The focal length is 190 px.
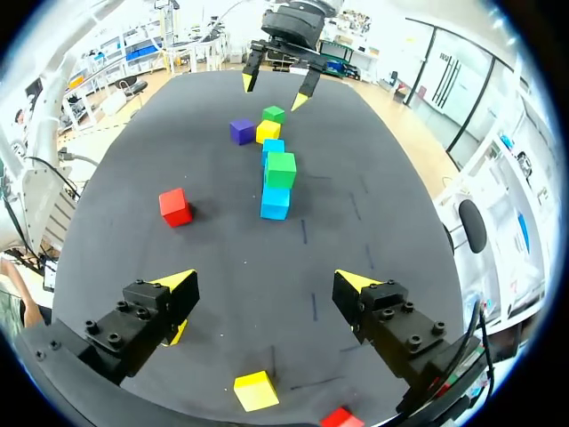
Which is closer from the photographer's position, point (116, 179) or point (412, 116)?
point (116, 179)

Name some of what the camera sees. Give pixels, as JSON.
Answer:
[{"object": "yellow cube", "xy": [256, 390]}, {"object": "red cube", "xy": [342, 416]}]

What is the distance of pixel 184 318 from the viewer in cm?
7.8

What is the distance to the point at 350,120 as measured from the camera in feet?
1.298

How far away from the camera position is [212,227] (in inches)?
8.32

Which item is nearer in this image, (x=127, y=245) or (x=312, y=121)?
(x=127, y=245)

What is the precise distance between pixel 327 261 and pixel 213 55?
9.999ft

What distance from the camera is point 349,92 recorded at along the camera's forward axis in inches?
20.90

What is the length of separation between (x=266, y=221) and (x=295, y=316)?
0.370ft

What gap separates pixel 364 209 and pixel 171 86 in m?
0.628

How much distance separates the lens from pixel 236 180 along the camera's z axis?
253 millimetres

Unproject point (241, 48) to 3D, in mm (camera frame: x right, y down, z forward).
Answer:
(-608, -3108, 2661)

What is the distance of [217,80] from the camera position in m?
0.469

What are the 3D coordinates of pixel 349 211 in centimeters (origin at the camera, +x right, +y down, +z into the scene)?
(10.7, 0.5, 24.5)

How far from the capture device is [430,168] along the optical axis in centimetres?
174.6

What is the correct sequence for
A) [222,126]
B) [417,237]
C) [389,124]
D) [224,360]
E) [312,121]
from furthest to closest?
[389,124] → [312,121] → [222,126] → [417,237] → [224,360]

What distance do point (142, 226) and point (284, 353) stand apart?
22.1 centimetres

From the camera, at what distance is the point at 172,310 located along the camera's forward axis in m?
0.066
